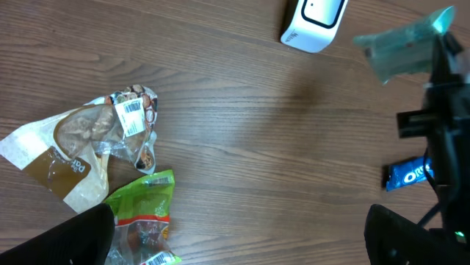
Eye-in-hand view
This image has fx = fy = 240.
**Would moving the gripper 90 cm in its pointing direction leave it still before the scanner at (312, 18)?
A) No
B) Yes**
A

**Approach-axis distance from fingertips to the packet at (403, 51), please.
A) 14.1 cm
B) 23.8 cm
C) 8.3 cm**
B

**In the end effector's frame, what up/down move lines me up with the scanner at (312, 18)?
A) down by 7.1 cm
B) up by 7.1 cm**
B

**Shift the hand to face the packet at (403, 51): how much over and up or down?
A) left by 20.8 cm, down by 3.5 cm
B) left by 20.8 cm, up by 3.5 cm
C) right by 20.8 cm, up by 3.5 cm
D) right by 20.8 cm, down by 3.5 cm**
C

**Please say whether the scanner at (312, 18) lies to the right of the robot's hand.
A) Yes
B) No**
A

